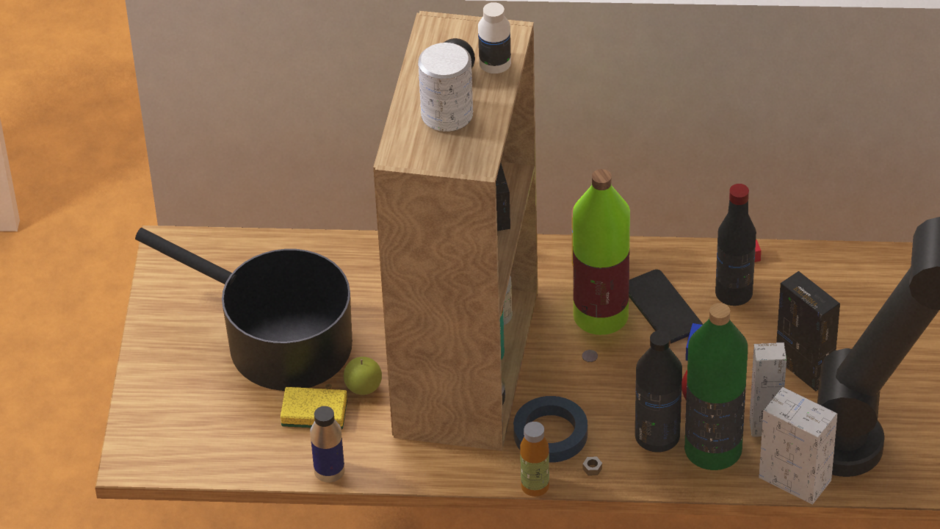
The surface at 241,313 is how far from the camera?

4.89 m

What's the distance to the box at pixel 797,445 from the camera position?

4.55 m

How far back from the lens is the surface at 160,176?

5.20 m

